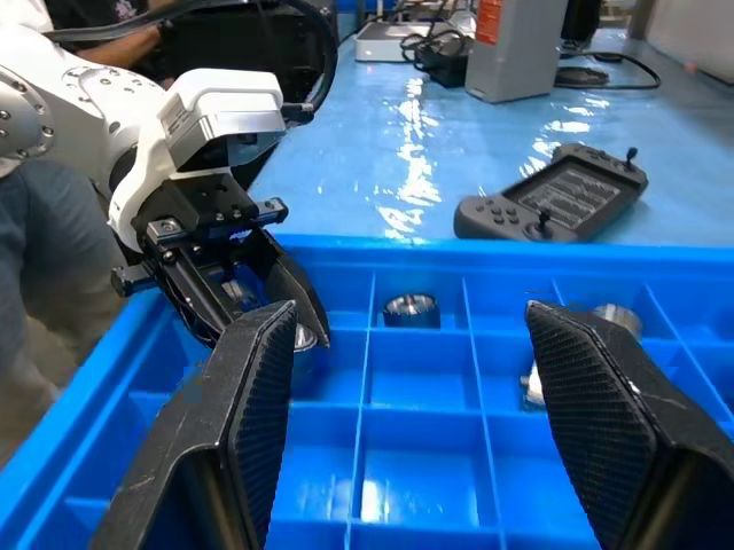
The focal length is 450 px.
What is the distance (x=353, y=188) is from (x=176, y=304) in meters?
0.282

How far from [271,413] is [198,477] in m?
0.019

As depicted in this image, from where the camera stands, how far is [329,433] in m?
0.208

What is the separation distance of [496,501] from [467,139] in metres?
0.481

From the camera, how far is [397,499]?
0.195 m

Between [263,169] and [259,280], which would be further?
[263,169]

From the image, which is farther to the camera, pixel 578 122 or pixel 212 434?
pixel 578 122

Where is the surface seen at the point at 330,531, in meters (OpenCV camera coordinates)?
(-0.012, 0.091, 0.161)

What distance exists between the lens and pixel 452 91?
2.414ft

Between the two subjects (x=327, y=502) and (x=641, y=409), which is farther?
(x=327, y=502)

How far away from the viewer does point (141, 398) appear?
0.207 m

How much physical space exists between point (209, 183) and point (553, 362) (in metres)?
0.186

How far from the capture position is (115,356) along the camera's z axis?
20.5 cm

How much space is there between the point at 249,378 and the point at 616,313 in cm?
22.1

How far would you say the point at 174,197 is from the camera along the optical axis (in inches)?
8.28

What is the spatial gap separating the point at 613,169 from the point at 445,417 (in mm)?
337

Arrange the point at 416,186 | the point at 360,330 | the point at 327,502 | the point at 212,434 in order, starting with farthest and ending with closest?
the point at 416,186 > the point at 360,330 > the point at 327,502 > the point at 212,434

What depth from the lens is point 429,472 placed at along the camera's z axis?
7.95 inches

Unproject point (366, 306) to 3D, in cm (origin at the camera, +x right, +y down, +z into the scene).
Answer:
(0.1, 1.8, 27.7)

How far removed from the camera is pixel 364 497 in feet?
0.646

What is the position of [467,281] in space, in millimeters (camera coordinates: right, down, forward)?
(60, 2, 265)

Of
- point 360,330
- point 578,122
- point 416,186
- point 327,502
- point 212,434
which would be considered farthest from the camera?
point 578,122

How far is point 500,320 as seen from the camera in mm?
274
